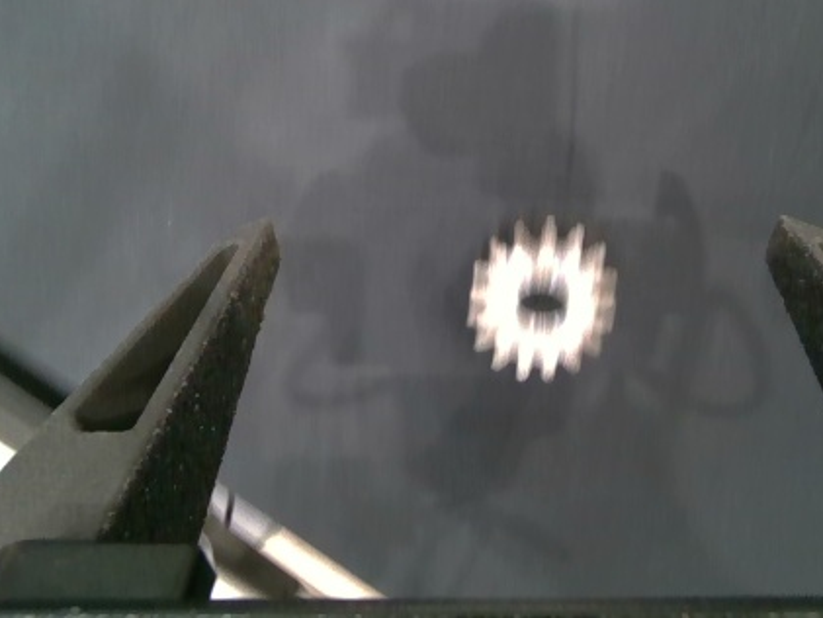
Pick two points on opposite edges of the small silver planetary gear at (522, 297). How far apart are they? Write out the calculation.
Physical size ≈ 4.5 cm
Edge pixels: (471, 294), (612, 304)
Size in the image = √((612 − 471)² + (304 − 294)²) = 141 px
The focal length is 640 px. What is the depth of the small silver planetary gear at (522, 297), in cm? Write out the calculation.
Depth = focal length × physical size ÷ size in the image = 640 × 4.5 ÷ 141 = 20.4 cm
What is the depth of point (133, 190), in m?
0.198
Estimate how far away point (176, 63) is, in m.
0.185
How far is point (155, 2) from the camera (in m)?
0.179
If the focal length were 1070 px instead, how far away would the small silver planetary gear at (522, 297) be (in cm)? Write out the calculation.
Depth = focal length × physical size ÷ size in the image = 1070 × 4.5 ÷ 141 = 34.1 cm
